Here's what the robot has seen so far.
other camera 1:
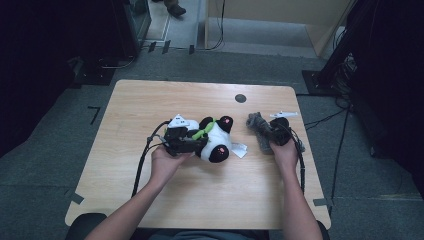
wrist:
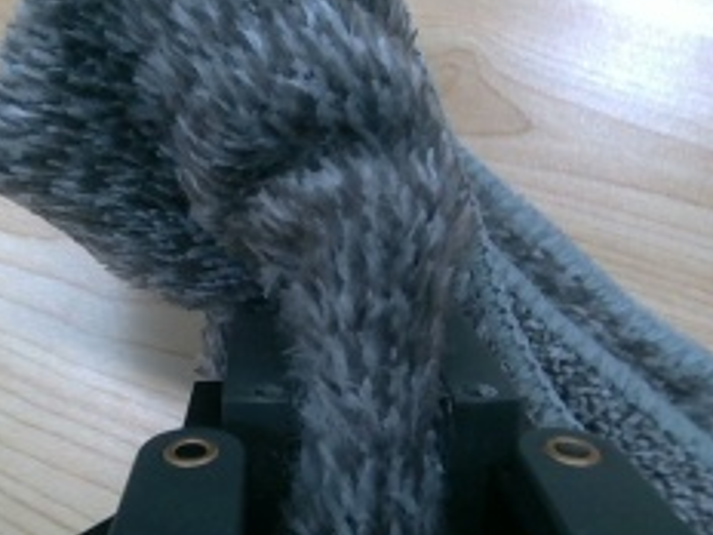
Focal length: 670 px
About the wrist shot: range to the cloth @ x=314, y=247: 8.0 cm.
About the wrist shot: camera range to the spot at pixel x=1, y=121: 8.5 cm.
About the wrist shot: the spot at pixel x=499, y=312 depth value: 10.5 cm.
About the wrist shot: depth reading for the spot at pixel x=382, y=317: 7.6 cm.
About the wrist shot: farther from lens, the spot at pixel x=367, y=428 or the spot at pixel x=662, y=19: The spot at pixel x=662, y=19.
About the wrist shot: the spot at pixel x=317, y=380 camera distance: 7.7 cm.
